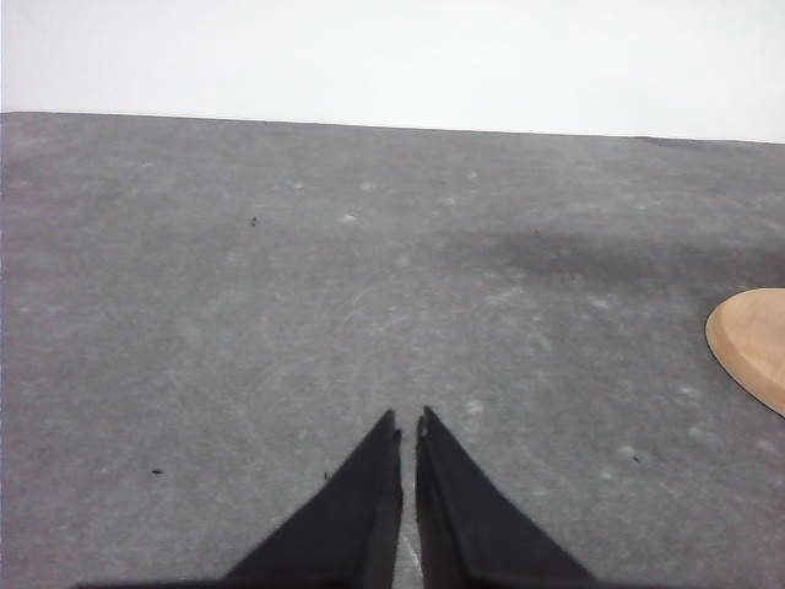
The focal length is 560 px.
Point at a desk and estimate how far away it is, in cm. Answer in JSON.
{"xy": [588, 252], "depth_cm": 45.1}
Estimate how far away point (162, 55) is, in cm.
63.6
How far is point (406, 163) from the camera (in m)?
0.595
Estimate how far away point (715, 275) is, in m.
0.432
